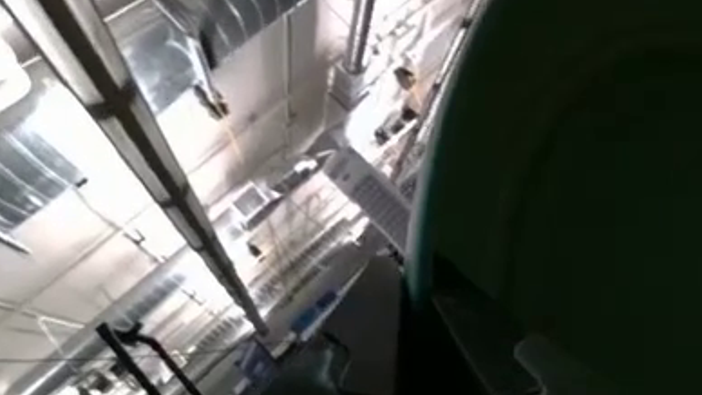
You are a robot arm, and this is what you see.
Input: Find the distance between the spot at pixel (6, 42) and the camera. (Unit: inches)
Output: approximately 82.8 inches
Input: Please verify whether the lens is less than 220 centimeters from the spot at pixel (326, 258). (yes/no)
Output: no
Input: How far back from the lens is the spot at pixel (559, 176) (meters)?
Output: approximately 0.146 meters
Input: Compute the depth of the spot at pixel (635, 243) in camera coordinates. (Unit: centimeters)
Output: approximately 15.2 centimeters
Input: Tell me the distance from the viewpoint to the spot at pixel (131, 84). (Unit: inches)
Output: approximately 84.5 inches
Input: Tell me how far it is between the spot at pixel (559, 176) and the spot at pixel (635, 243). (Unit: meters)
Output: approximately 0.028 meters
